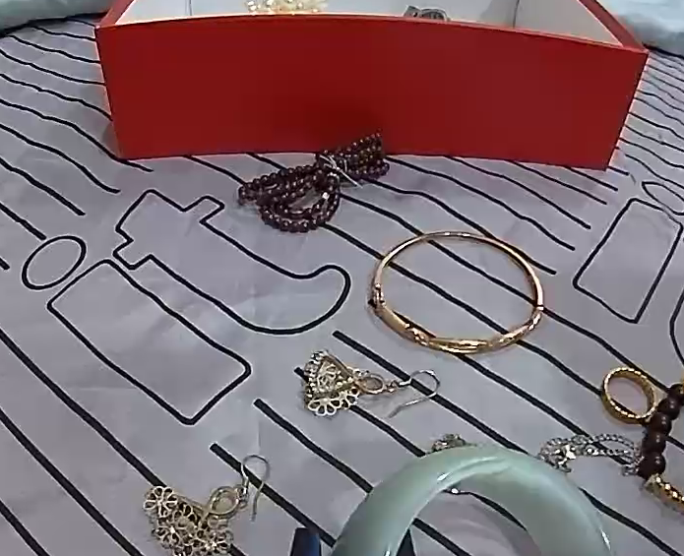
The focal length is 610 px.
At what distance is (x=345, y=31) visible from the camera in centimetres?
22.2

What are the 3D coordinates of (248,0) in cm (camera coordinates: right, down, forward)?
(-6.2, -19.1, 37.9)

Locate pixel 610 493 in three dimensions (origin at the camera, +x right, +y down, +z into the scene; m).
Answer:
(0.079, 0.061, 0.157)

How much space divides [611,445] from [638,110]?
23.6 centimetres

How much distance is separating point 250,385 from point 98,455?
1.96 inches

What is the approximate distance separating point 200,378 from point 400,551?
0.313 feet

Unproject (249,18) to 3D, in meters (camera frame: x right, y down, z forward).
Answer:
(-0.035, -0.101, 0.216)

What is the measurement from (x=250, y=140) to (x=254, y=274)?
3.01 inches

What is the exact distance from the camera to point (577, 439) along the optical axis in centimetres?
17.0

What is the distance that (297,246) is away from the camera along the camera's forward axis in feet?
0.722

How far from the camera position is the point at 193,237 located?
222 mm

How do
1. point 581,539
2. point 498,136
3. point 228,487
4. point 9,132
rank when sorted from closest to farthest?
point 581,539, point 228,487, point 498,136, point 9,132

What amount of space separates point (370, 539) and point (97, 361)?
112mm

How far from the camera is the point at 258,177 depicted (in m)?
0.250

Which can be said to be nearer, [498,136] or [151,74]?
[151,74]

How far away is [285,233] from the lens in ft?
0.739

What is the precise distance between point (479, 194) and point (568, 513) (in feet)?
0.476

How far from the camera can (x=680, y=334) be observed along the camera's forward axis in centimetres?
20.1

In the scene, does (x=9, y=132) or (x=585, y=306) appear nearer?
(x=585, y=306)

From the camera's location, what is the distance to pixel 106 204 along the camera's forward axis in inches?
9.21

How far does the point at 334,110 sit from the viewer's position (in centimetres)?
24.9

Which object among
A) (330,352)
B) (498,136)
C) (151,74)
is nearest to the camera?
(330,352)

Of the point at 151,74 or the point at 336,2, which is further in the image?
the point at 336,2
